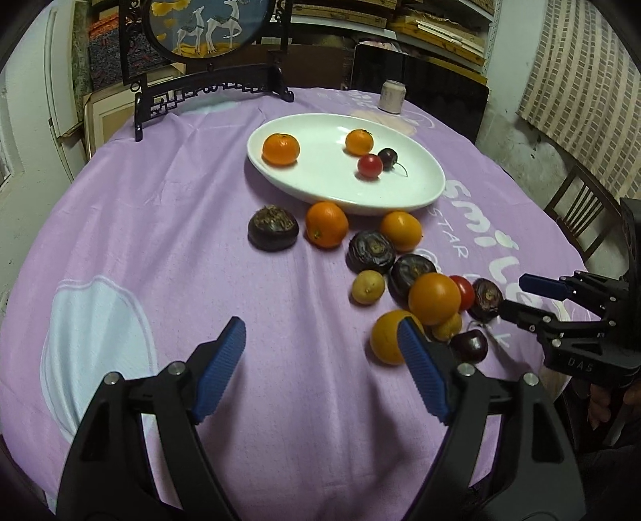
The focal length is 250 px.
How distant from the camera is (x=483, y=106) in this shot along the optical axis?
116.9 centimetres

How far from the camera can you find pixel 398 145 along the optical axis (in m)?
0.353

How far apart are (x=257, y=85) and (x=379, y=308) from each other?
621 millimetres

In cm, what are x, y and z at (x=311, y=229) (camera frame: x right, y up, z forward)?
(-0.8, 2.1, 20.6)

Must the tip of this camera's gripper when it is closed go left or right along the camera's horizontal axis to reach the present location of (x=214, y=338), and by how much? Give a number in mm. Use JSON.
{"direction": "left", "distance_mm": 71}

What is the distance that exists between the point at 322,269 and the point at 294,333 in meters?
0.061

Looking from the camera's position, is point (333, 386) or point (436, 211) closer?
point (333, 386)

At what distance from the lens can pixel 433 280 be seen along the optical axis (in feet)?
0.495

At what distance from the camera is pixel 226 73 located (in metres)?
0.434

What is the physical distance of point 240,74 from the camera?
45.9cm

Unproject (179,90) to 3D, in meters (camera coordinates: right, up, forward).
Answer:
(-0.317, 0.369, 0.395)

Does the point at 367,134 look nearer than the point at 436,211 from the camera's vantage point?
No

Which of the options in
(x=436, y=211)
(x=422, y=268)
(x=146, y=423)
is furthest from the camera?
(x=436, y=211)

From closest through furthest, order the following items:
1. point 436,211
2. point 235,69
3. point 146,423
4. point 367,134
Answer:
point 146,423 < point 436,211 < point 367,134 < point 235,69

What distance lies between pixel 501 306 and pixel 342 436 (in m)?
0.157

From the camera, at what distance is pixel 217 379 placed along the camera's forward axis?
77mm

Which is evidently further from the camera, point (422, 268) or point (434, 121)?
point (434, 121)

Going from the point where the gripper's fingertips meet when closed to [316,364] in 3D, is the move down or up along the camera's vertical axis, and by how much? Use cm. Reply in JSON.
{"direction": "down", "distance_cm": 3.5}

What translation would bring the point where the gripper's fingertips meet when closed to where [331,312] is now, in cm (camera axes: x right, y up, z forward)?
(0.8, -0.7, 4.4)

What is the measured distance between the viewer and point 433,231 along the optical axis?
255 mm

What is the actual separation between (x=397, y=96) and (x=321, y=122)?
1.071 ft

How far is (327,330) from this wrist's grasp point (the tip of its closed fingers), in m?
0.037

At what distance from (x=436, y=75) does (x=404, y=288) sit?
1.482 metres

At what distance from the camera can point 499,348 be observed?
0.530 ft

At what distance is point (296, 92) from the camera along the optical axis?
1.909 feet

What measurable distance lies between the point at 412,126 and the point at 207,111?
1.573 feet

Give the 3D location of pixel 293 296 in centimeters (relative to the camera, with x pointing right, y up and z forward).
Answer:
(-2.0, -3.1, 18.0)
